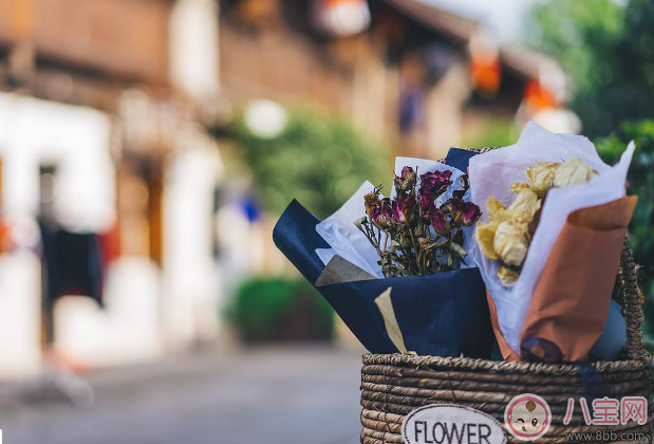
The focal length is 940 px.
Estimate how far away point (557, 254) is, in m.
1.547
